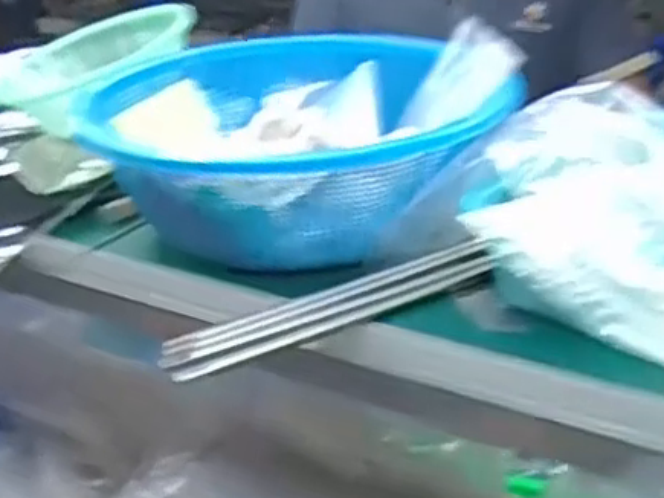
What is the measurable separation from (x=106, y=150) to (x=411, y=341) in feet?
0.715

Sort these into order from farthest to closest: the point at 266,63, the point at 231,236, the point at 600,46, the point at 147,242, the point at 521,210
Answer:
1. the point at 600,46
2. the point at 266,63
3. the point at 147,242
4. the point at 231,236
5. the point at 521,210

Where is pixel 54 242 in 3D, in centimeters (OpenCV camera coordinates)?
(-18.5, -0.5, 62.2)

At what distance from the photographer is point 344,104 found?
70.8 centimetres

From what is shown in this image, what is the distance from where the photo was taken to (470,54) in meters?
0.651

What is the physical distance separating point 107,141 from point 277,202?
11.3 cm

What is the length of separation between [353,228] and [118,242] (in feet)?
0.565

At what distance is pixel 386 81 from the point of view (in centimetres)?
70.5

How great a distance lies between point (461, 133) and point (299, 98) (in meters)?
0.213

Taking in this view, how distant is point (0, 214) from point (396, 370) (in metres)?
0.347

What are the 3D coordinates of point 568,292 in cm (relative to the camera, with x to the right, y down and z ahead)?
(9.9, 1.8, 39.6)

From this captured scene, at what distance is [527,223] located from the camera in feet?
1.547

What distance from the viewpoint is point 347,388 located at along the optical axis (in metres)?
0.742

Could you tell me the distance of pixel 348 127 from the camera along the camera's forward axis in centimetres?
70.4

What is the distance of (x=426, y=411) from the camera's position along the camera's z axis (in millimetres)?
728

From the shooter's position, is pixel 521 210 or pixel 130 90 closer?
pixel 521 210

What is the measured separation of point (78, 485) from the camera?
0.883 meters

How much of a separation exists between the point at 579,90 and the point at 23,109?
0.434 meters

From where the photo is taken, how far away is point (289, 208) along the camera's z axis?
54.4 centimetres

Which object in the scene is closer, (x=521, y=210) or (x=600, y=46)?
(x=521, y=210)

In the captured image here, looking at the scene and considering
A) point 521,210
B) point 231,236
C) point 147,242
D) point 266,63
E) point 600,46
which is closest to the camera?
point 521,210

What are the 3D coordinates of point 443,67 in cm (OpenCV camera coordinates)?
(7.9, -12.8, 66.4)

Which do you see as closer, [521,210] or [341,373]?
[521,210]
